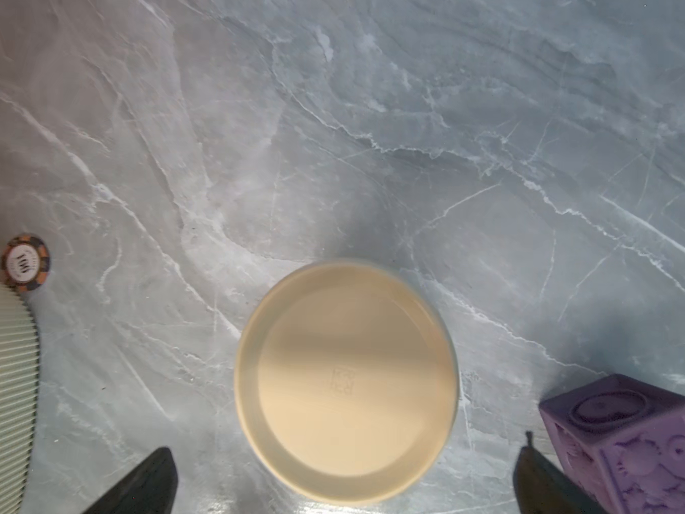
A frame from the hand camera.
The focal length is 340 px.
**Should I advise someone starting from the beige lid at [345, 382] to search to the left in the image for the small chip at [25, 263]?**
Yes.

**Facing the camera, which way do I nudge the beige lid at [345, 382] so it gets nearer the small chip at [25, 263], my right or left?**
Right.

**A robot ignoring depth compares the image sizes of the small chip at [25, 263] and the beige lid at [345, 382]. Would it underestimate or overestimate the true size of the small chip at [25, 263] relative to the beige lid at [345, 382]?**
Underestimate.

